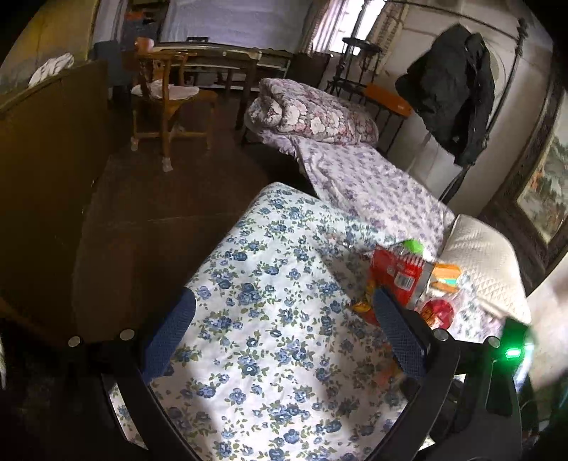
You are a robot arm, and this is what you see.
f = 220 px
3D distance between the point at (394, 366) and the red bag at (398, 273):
11.9 cm
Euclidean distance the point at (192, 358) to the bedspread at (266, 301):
9.9 cm
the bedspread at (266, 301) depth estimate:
22.3 cm
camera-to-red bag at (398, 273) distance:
18.8 cm
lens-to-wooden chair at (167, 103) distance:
84.4 cm
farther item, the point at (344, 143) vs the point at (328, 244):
the point at (344, 143)
